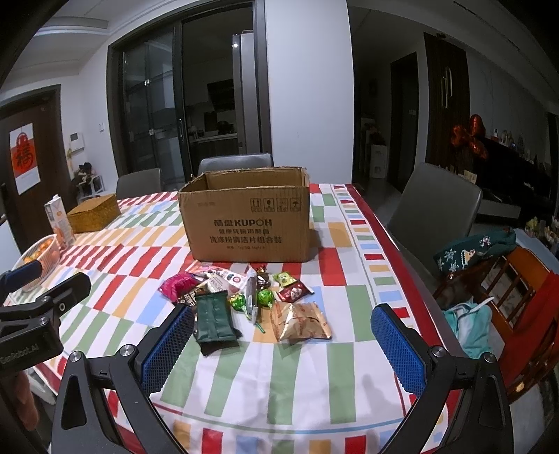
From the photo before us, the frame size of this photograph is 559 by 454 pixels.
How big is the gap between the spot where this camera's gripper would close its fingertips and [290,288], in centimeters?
20.4

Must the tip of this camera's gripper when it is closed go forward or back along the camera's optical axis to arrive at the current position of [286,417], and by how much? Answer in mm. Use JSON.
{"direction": "forward", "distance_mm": 48}

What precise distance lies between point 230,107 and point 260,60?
242.5 centimetres

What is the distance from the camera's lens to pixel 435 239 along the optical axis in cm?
63.7

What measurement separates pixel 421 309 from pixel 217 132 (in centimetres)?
401.6

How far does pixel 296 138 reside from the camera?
1.421m

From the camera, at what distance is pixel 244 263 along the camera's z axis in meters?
0.417

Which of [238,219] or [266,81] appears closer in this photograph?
[238,219]

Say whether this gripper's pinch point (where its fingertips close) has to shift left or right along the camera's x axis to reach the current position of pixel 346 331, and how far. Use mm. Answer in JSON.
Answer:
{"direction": "right", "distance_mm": 88}

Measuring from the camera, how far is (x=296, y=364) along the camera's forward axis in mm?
237

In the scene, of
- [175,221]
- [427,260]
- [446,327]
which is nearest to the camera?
[446,327]

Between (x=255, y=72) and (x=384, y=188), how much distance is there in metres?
2.576

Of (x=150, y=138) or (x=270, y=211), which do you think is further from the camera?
(x=150, y=138)

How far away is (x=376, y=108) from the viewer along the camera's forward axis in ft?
9.909

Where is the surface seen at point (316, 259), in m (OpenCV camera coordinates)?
(0.066, 0.037, 0.420)

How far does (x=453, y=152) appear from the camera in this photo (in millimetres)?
1847

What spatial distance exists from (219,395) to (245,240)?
0.262 meters

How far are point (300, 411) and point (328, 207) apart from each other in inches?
21.30

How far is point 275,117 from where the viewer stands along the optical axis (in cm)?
134.5

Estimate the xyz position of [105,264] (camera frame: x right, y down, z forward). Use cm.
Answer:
(-46.5, 6.2, 42.1)

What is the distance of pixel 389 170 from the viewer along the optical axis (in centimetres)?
321.2

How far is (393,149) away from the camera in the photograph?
2987 millimetres

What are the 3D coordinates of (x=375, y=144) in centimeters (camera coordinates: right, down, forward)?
(158.9, -165.1, 318.0)

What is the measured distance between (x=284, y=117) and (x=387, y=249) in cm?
128.8

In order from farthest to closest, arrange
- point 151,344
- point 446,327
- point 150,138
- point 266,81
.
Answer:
point 150,138 → point 266,81 → point 446,327 → point 151,344

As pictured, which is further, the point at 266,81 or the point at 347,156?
the point at 347,156

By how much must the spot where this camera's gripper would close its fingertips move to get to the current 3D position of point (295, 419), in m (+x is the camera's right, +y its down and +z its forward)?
(0.013, 0.159, 0.045)
